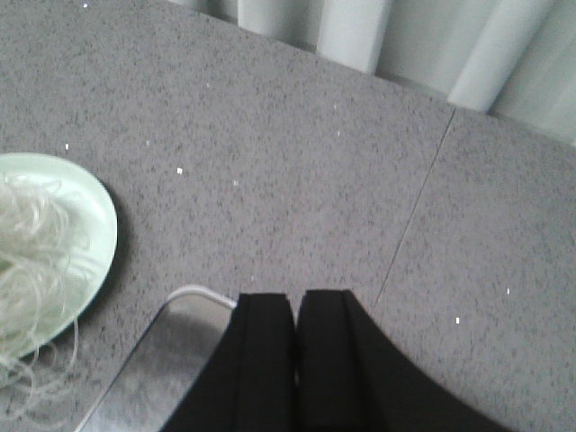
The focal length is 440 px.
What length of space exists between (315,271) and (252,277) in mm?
52

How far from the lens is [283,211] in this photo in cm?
39.6

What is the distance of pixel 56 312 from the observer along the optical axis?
0.315 meters

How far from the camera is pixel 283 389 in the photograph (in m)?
0.075

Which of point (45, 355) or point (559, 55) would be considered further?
point (559, 55)

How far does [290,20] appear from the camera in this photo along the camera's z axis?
0.517 metres

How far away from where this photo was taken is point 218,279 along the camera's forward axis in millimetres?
357

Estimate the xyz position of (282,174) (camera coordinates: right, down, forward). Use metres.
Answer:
(-0.003, -0.030, 0.419)

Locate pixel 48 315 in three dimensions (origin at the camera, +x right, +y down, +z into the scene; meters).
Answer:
(-0.165, 0.076, 0.311)

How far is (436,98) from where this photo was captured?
1.604ft

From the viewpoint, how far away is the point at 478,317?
0.354 meters

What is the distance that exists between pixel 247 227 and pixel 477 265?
0.199 metres

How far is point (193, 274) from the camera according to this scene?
0.357 meters

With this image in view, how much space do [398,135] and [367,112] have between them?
0.042m

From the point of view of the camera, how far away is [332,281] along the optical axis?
1.189 ft

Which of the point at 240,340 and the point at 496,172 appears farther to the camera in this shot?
the point at 496,172

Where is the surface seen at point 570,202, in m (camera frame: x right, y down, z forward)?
(0.268, -0.002, 0.421)

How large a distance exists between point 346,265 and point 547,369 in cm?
16.6

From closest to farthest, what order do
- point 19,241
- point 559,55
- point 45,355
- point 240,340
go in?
point 240,340, point 45,355, point 19,241, point 559,55

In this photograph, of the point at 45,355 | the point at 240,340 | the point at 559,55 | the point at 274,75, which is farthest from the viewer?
the point at 274,75

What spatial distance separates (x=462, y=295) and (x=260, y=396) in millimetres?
328

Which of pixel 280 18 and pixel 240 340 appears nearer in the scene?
pixel 240 340

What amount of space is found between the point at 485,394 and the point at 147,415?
0.765ft
